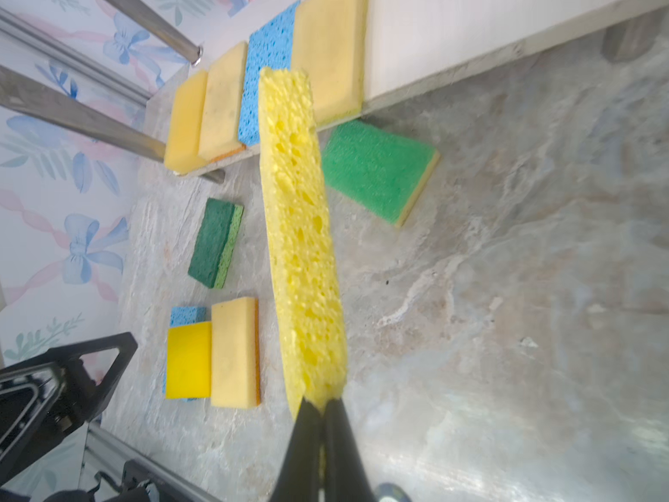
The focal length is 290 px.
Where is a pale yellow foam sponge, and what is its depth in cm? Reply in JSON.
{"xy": [302, 258], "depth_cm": 8.9}
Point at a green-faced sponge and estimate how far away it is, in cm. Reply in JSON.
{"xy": [221, 217], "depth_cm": 41.3}
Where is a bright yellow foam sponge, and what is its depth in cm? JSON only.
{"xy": [187, 353], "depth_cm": 37.6}
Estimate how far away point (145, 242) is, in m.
0.599
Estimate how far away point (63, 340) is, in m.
0.592
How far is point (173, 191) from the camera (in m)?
0.561
